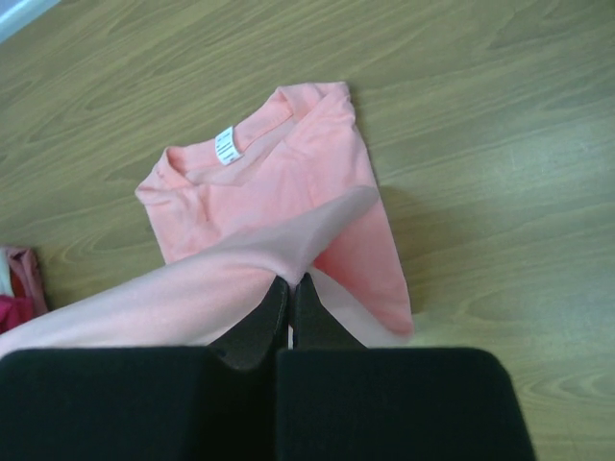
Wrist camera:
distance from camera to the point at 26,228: 524 mm
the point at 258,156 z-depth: 371 mm
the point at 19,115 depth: 511 mm
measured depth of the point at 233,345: 81 mm
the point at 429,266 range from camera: 319 mm
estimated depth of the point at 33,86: 496 mm
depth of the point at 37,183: 507 mm
